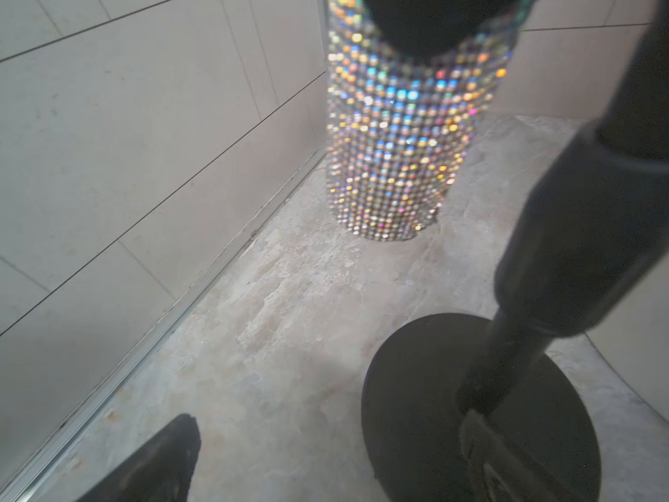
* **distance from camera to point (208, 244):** 31 cm
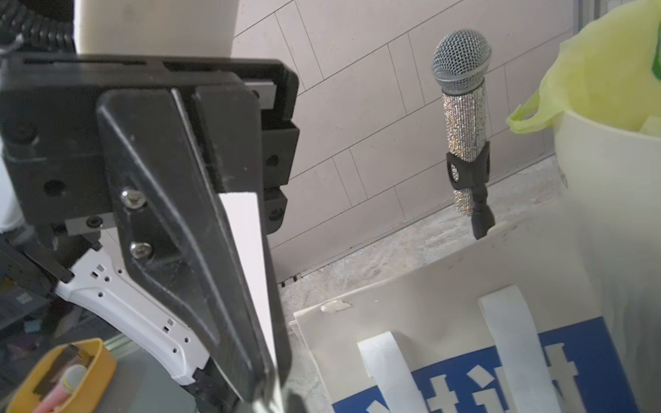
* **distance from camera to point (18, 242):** 31 cm
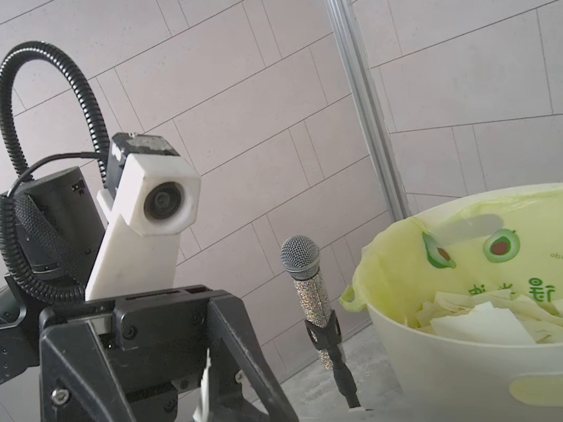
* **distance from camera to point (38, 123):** 57 cm
